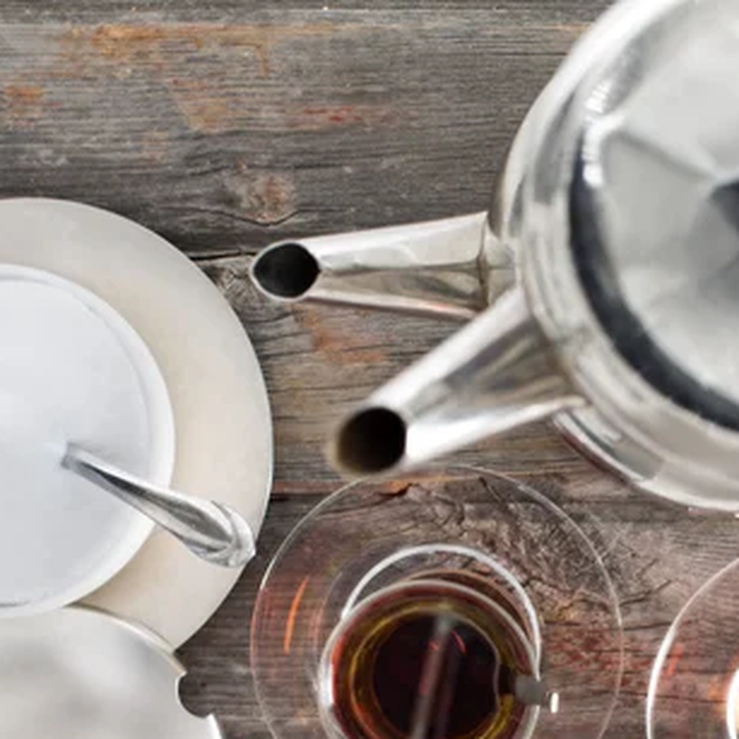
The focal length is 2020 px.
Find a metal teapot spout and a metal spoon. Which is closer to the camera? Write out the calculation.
Metal teapot spout: pixel (458, 395), depth ≈ 45.0 cm
Metal spoon: pixel (172, 511), depth ≈ 54.9 cm
Compare the depths: 45.0 < 54.9
Answer: metal teapot spout
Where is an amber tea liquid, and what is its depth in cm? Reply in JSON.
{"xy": [429, 677], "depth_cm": 59.3}
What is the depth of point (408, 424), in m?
0.440
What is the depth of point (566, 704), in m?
0.598
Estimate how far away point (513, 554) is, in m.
0.599
